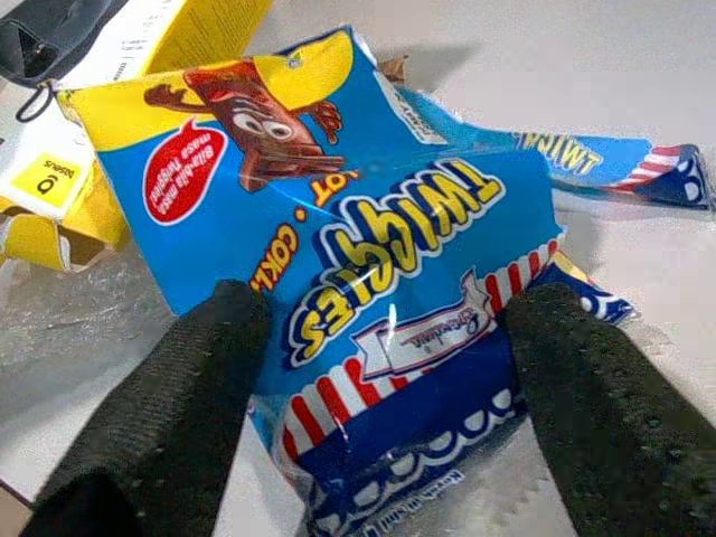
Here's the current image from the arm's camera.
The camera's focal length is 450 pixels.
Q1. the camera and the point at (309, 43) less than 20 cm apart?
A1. yes

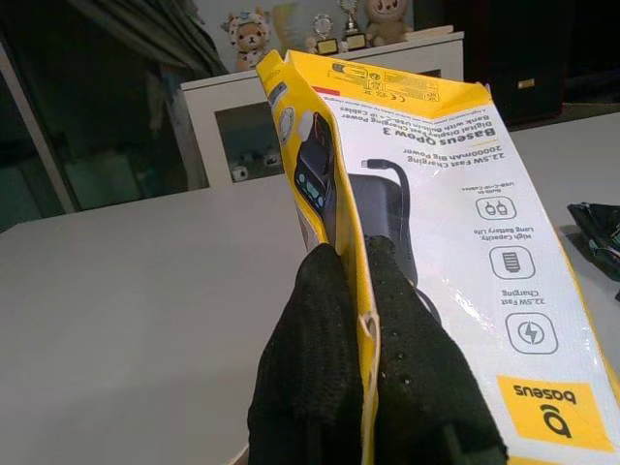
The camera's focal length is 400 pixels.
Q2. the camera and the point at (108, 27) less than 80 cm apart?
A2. no

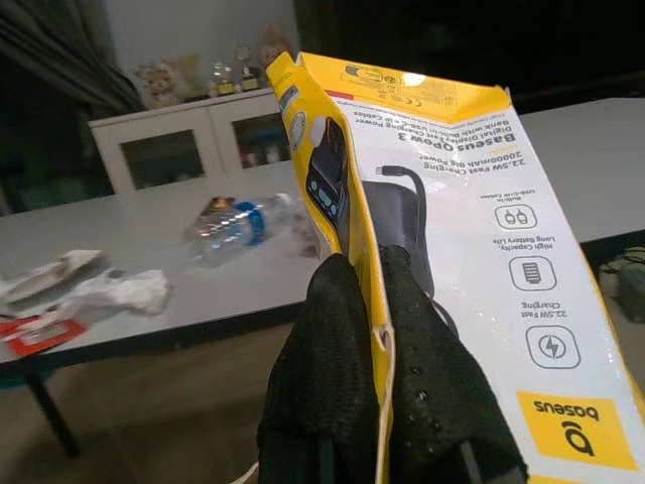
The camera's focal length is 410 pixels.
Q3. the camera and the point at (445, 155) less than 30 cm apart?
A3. yes

